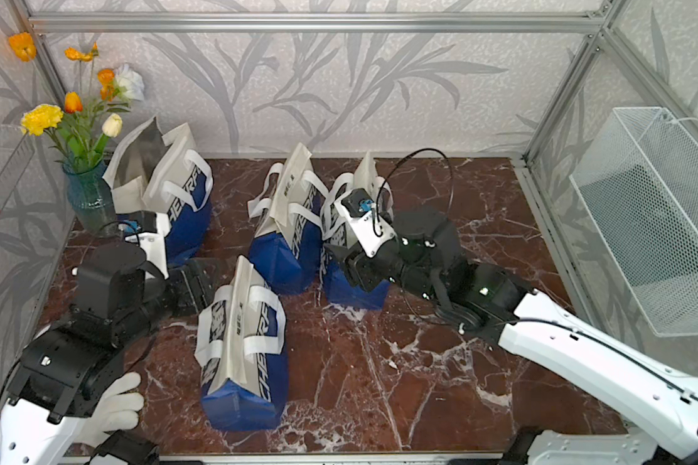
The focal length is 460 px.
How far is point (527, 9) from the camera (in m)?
0.969
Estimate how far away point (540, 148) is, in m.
1.234
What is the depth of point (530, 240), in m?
1.070
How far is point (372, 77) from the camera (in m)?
1.097
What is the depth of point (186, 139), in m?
0.917
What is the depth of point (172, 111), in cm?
116.5
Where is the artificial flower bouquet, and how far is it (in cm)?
(80, 130), 93.2 cm
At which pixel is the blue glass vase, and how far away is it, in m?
(90, 194), 0.989 m
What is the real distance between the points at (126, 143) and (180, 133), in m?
0.104
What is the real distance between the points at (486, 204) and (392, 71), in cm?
40.0
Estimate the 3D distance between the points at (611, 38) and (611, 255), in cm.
45.5
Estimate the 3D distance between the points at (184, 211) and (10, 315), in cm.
41.6
